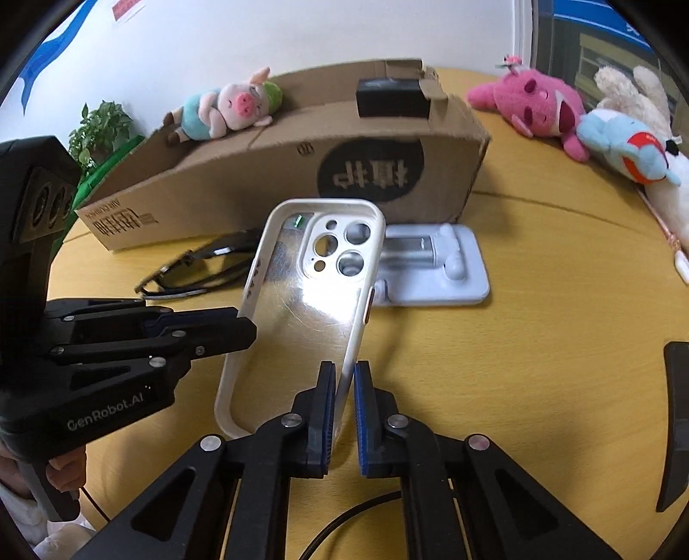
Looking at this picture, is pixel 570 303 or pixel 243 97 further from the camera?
pixel 243 97

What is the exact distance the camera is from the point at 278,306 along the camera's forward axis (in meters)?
0.154

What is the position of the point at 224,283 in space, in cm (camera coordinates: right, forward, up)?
(-9.4, 19.1, 1.2)

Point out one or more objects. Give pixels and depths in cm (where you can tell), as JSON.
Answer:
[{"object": "cable", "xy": [345, 517]}, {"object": "small black box", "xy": [394, 101], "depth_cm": 27.9}, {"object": "case", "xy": [310, 310], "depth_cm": 14.9}, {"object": "pig plush", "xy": [228, 108], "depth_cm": 30.5}, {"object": "white plastic tray", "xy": [429, 270], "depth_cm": 15.9}, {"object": "long cardboard box", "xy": [280, 172], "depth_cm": 15.1}]

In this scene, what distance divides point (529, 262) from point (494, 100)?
349 mm

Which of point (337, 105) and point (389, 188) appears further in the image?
point (337, 105)

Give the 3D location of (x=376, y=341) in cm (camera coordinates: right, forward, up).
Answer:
(1.9, 15.5, -2.5)

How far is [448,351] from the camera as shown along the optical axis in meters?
0.145

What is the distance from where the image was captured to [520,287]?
158mm

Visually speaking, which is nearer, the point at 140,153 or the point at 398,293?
the point at 398,293

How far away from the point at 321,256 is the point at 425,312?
7.2cm

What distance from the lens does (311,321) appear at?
14.8cm

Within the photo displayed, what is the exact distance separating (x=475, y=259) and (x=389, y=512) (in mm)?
161

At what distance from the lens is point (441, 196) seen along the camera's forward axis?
0.158 metres

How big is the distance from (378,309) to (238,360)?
3.63 inches

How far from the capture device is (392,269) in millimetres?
164

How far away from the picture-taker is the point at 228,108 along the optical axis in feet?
1.002

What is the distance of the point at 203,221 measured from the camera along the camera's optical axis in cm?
19.3
